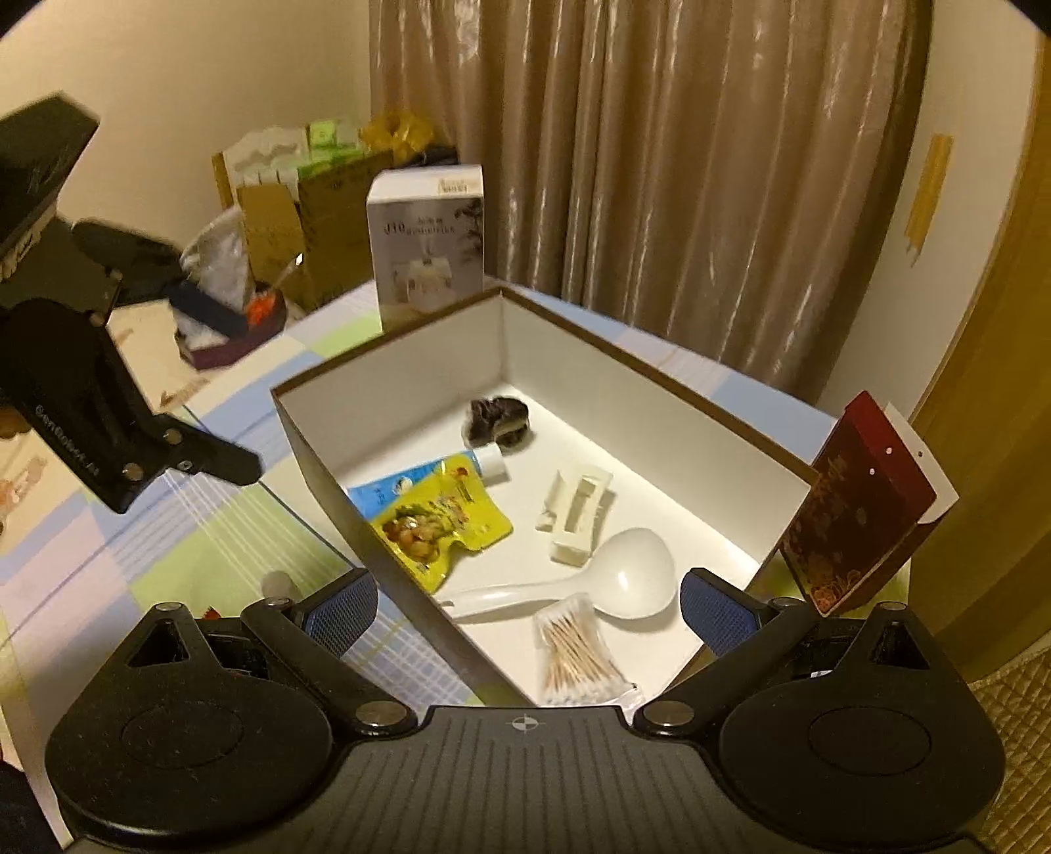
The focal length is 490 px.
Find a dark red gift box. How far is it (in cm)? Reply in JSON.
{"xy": [861, 506], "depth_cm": 28.4}
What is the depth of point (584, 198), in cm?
133.9
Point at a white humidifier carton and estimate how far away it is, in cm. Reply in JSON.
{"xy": [427, 244], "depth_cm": 52.6}
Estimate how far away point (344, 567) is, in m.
0.375
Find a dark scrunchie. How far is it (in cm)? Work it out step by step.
Location: (498, 421)
Endpoints: (466, 422), (529, 423)
Apparent size = √((529 - 466)² + (423 - 422)²) = 63 px
Real size ≈ 5.8 cm
Depth = focal length × real size / apparent size = 490 × 5.8 / 63 = 45.1 cm
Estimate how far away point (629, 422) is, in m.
0.423
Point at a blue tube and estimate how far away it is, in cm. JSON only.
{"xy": [490, 460], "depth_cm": 42.6}
